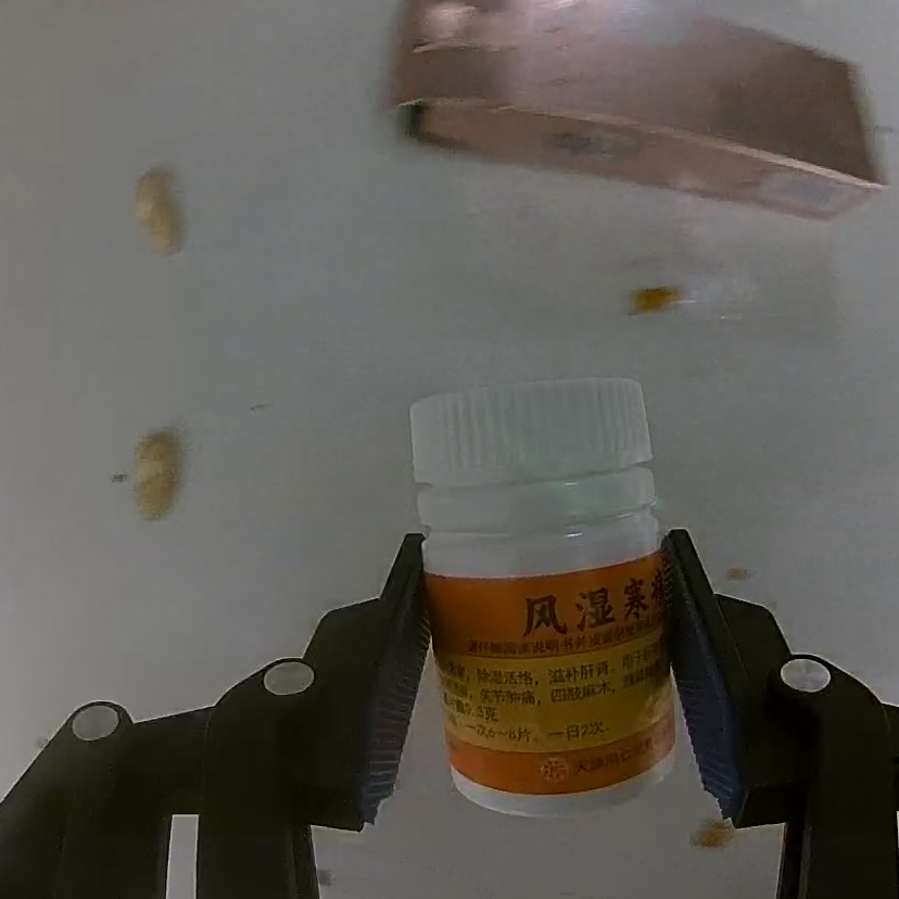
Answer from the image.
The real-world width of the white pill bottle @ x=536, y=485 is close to 3.7 cm.
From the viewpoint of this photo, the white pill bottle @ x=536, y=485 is 9.5 cm away.
